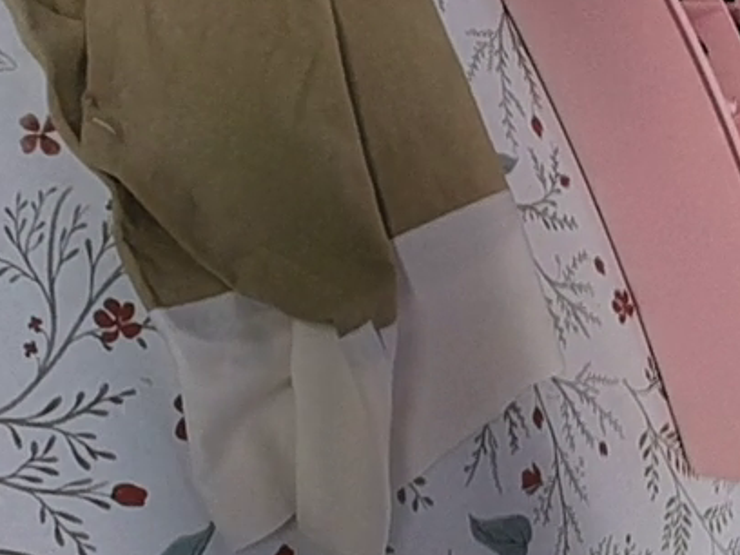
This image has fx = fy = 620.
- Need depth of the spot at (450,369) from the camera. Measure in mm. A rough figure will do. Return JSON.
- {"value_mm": 213}
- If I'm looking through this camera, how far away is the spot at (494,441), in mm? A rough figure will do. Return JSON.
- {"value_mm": 217}
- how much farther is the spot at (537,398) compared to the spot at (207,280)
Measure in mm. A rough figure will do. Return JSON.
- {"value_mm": 64}
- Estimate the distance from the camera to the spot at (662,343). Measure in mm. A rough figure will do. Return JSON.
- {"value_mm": 270}
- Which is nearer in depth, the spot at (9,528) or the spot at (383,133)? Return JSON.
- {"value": "spot at (9,528)"}
